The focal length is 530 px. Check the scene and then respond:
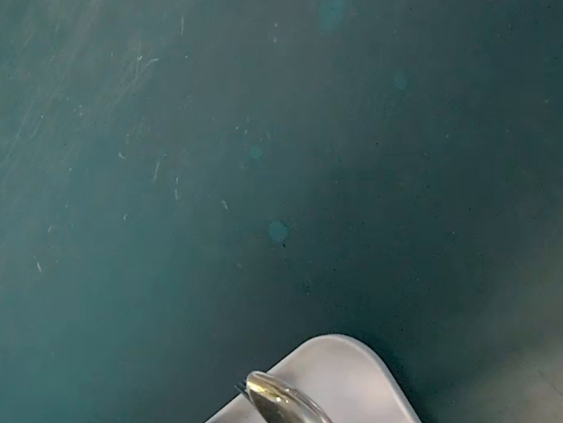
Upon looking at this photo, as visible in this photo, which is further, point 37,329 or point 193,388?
point 37,329

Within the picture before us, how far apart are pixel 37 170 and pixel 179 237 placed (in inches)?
6.90

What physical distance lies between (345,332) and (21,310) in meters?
0.345

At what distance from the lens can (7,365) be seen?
20.48 inches

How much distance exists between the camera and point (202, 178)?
35.1 cm

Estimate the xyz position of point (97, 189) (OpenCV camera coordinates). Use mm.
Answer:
(-139, -14, 418)

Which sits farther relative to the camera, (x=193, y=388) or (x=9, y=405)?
(x=9, y=405)

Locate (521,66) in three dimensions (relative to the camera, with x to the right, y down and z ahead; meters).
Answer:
(0.106, -0.058, 0.232)

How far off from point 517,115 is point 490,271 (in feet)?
0.218

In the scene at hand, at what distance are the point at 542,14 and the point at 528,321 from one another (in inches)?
4.89

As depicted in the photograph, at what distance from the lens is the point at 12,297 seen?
1.658 ft

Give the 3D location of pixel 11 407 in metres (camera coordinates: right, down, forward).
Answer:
(-0.263, 0.181, 0.521)

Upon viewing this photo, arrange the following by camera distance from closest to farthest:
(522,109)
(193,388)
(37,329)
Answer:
(522,109)
(193,388)
(37,329)

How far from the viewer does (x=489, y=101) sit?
9.44 inches

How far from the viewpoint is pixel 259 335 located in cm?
32.8

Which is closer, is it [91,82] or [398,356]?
[398,356]

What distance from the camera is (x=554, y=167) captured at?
0.224 meters

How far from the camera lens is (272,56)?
0.313 meters

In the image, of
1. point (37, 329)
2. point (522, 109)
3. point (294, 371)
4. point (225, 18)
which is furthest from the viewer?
point (37, 329)

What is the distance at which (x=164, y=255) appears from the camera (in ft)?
1.237

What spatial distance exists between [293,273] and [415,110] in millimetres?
111

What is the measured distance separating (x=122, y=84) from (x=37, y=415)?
11.92 inches

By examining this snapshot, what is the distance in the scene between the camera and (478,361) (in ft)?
0.803
